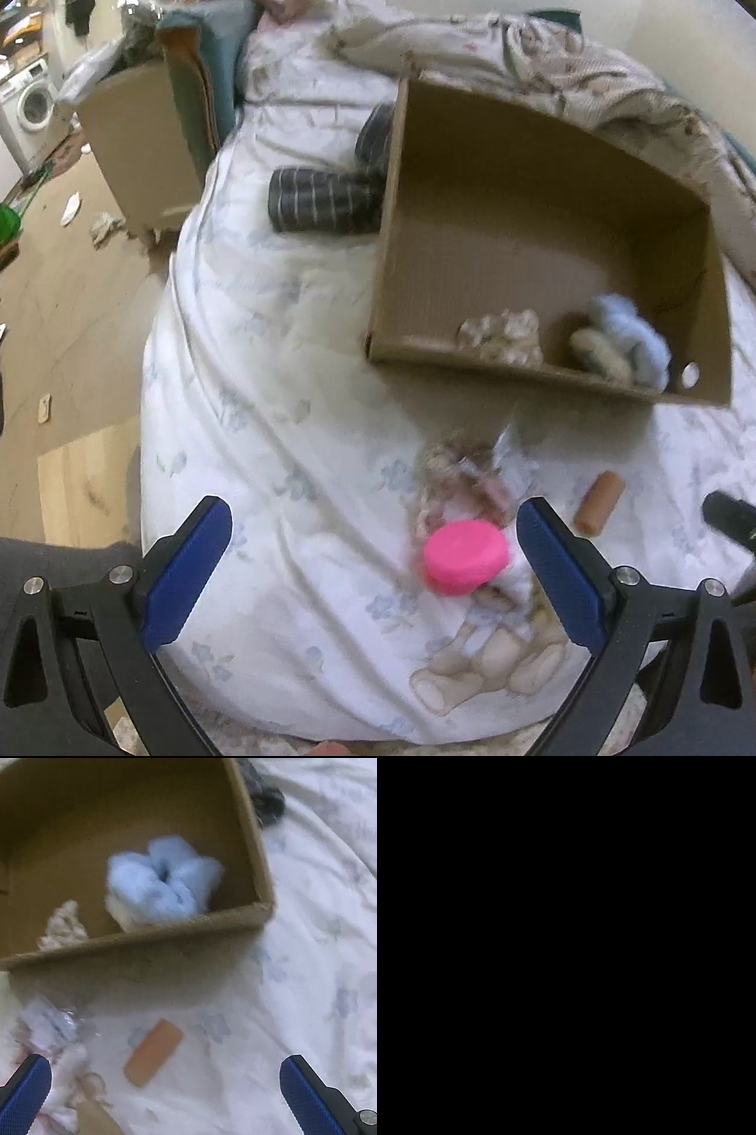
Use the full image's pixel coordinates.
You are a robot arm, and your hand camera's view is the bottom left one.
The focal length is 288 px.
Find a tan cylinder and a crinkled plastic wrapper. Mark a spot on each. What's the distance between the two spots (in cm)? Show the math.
Tan cylinder: pixel (153, 1051), depth ≈ 21.5 cm
Crinkled plastic wrapper: pixel (51, 1023), depth ≈ 22.8 cm
Offset across the image ≈ 9.0 cm
Depth offset = 22.8 - 21.5 = 1.3 cm
Straight-line distance = sqrt(offset across the image^2 + depth offset^2) = sqrt(9.0^2 + 1.3^2) = 9.1 cm
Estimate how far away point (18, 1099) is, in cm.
8.1
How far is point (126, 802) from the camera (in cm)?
25.2
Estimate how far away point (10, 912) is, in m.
0.303
